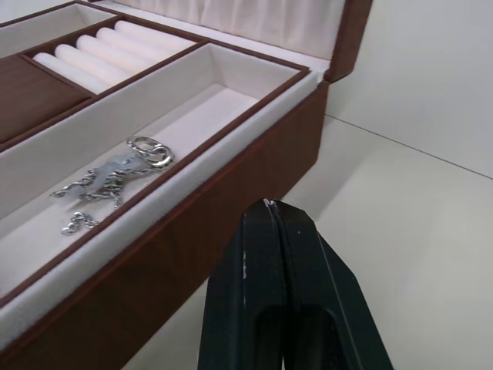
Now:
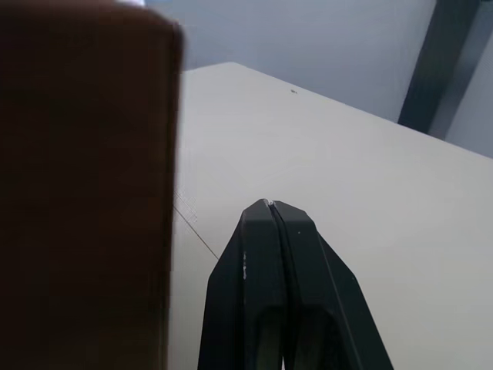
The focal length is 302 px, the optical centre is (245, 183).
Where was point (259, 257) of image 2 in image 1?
on the gripper
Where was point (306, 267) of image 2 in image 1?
on the gripper
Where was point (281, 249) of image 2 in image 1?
on the gripper
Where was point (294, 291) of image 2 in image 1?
on the gripper
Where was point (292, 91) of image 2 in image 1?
out of view
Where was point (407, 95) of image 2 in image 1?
out of view
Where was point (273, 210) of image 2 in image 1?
on the gripper
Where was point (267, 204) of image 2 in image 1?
on the gripper
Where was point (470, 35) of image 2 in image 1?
out of view
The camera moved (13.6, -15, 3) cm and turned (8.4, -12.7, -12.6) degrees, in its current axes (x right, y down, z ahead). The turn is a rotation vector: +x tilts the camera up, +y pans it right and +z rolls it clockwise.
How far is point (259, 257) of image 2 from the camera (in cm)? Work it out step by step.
Match in image 1: it moves with the camera, so can't triangulate
Estimated depth ≈ 6.4 cm
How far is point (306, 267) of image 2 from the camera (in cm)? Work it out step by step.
Match in image 1: it moves with the camera, so can't triangulate
Estimated depth ≈ 6.2 cm
